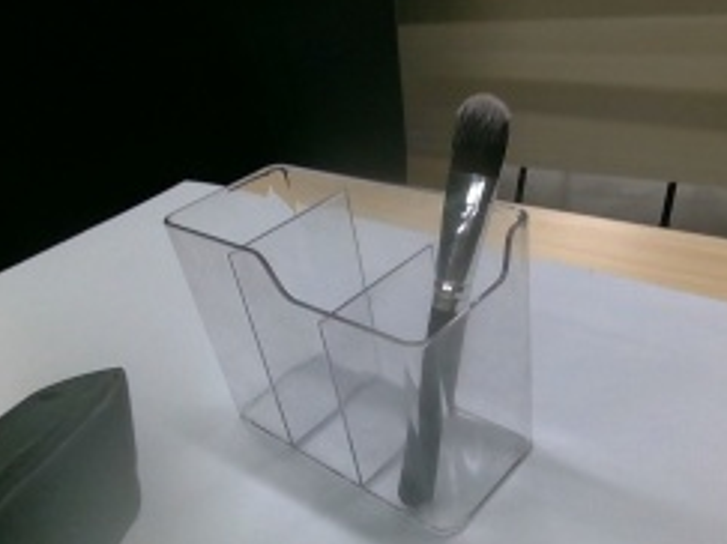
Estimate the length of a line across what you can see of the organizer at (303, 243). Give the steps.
True size ≈ 13.1 cm
Edge pixels: (202, 319), (529, 379)
Size in pixels = √((529 − 202)² + (379 − 319)²) = 332 px
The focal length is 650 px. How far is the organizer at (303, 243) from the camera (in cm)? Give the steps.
Depth = focal length × true size / size in pixels = 650 × 13.1 / 332 = 25.6 cm
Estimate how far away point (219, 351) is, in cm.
27.6
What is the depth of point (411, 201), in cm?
25.6
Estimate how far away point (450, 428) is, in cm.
20.3
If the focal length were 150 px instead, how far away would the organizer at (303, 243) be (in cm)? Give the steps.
Depth = focal length × true size / size in pixels = 150 × 13.1 / 332 = 5.9 cm
